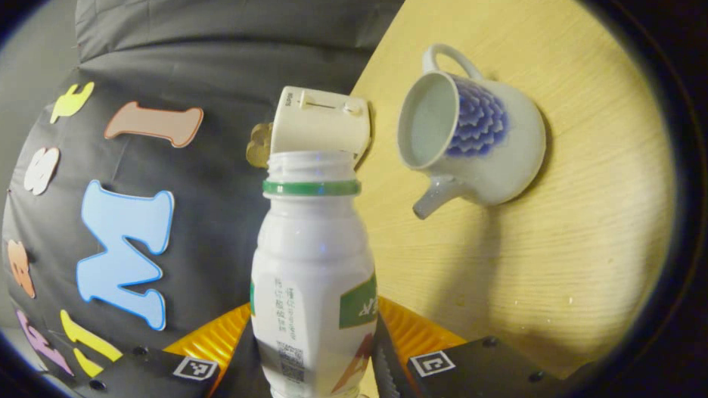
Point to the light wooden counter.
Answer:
[579, 236]

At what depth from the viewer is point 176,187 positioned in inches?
16.54

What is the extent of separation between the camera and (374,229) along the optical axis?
1.260ft

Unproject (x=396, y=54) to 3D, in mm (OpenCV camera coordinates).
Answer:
(95, -298, 364)

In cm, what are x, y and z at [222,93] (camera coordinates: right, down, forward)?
(-35.1, -33.7, 52.6)

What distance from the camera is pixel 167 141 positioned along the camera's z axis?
44.2 centimetres

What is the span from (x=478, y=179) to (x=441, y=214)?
111mm

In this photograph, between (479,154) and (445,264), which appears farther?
(445,264)

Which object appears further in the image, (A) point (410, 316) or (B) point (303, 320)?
(A) point (410, 316)

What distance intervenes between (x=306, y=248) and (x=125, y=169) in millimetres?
613

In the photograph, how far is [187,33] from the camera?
1.286 feet

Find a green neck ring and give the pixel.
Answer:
(312, 189)

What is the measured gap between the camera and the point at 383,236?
0.351 meters

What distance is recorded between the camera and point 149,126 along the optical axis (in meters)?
0.430

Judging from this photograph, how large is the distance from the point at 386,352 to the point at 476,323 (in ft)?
0.383

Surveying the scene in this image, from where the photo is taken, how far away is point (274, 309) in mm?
79

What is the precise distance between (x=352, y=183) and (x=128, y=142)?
2.184 feet

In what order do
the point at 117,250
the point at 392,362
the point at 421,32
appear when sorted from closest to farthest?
the point at 392,362 < the point at 421,32 < the point at 117,250

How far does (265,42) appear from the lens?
18.46 inches
